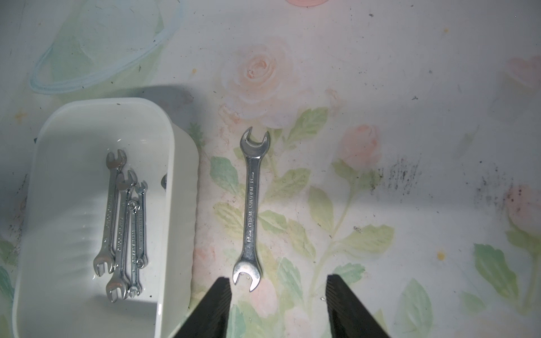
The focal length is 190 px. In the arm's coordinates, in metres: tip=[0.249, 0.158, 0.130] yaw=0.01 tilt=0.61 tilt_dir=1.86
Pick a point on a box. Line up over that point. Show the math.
Box: at (172, 152)
Spot straight below the gripper: (292, 235)
Error right in the picture: about -0.105 m
Error up in the picture: about 0.077 m
Picture right, in the arm's axes = (cos(yaw), sin(yaw)) = (cos(0.01), sin(0.01)) = (1.000, 0.010)
Picture up, in the arm's axes = (-sin(yaw), cos(yaw)) = (-0.010, 1.000)
Move = error right * picture right + error up * picture up = -0.105 * (1.000, 0.010) + 0.077 * (-0.010, 1.000) = (-0.106, 0.076) m
Goal = tip + move = (0.249, 0.158) + (-0.106, 0.076) = (0.143, 0.234) m
Distance to move = sqrt((-0.106)^2 + 0.076^2) = 0.130 m
Lined up before the move (within 0.02 m)? 0.130 >= 0.02, so no
